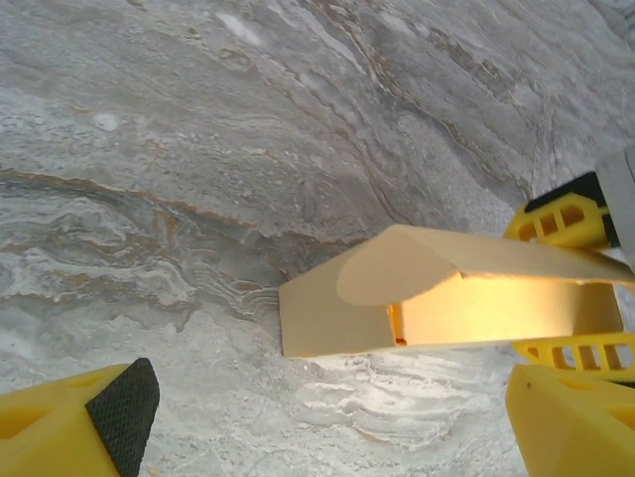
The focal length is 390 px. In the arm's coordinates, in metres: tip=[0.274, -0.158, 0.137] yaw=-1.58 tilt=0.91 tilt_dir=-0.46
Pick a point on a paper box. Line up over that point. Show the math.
Paper box: pixel (446, 303)
Going straight down, the gripper lands at: (208, 380)
Error right in the picture ≈ 0.060 m
Error up in the picture ≈ 0.028 m
Picture right, in the arm's axes = (cos(yaw), sin(yaw)) = (cos(-1.58), sin(-1.58)) = (-0.009, -1.000)
Picture up, in the arm's axes = (-sin(yaw), cos(yaw)) = (1.000, -0.009)
Move = error right * picture right + error up * picture up = 0.060 * (-0.009, -1.000) + 0.028 * (1.000, -0.009) = (0.027, -0.060) m
Goal = tip + move = (0.274, -0.158) + (0.027, -0.060) = (0.301, -0.218) m
Distance to move = sqrt(0.027^2 + (-0.060)^2) = 0.066 m
Lined up before moving (within 0.02 m)? 0.066 >= 0.02, so no
